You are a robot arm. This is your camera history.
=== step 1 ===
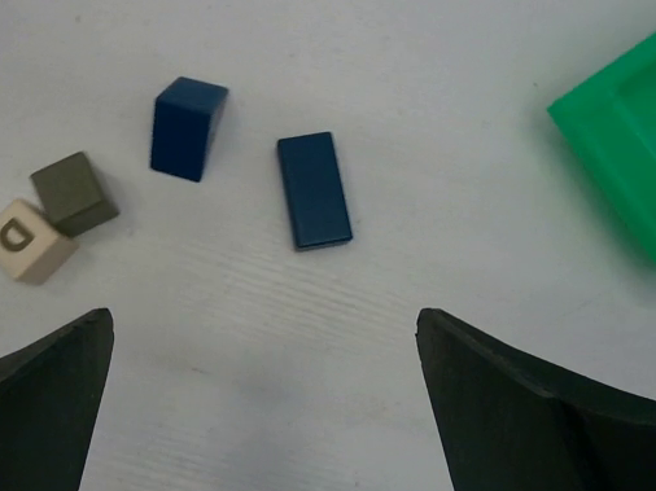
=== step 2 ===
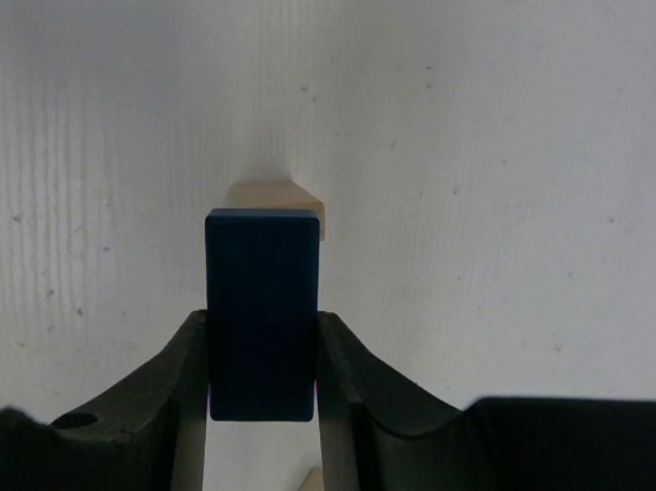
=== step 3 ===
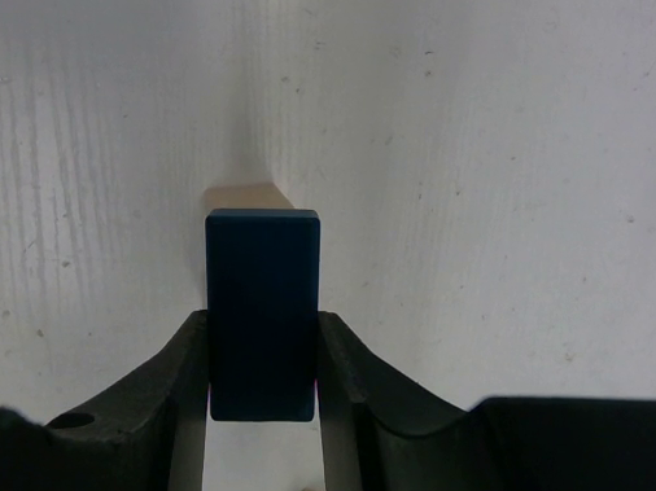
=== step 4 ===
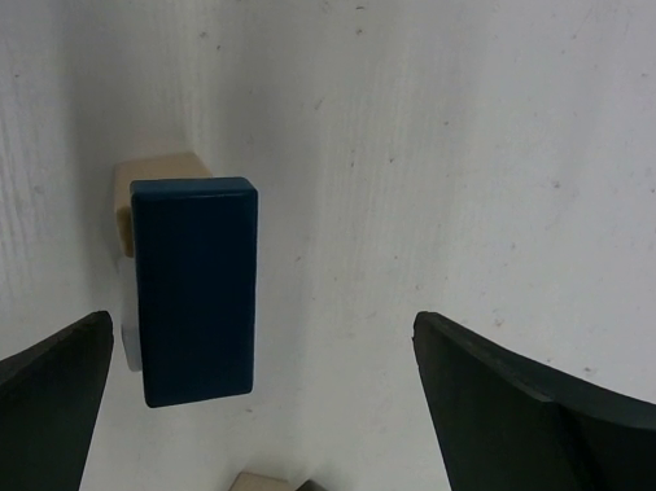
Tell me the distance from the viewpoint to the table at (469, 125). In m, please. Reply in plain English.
That's 0.211 m.

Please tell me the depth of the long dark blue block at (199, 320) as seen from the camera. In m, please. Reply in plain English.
Around 0.130 m.

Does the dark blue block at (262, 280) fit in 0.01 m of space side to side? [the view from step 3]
Nope.

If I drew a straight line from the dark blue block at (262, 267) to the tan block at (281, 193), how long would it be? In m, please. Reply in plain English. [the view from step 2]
Straight line: 0.092 m.

